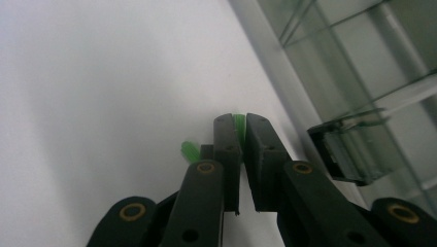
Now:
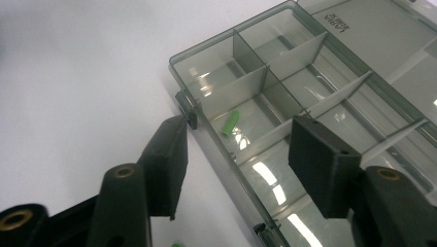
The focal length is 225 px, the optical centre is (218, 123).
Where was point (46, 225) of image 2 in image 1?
on the gripper
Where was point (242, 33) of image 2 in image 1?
out of view
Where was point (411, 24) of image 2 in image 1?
out of view
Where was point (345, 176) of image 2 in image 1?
on the gripper
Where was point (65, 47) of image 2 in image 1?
out of view
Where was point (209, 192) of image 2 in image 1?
[242, 78]
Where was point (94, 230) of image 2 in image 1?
on the gripper
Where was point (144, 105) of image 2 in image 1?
out of view
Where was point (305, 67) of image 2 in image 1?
out of view
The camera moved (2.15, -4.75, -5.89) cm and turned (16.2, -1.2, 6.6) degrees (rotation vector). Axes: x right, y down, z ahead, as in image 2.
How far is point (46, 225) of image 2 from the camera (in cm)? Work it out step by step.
In image 1: it moves with the camera, so can't triangulate
Estimated depth ≈ 5.5 cm
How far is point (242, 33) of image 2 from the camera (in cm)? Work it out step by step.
In image 1: out of view, so can't triangulate
Estimated depth ≈ 20.7 cm
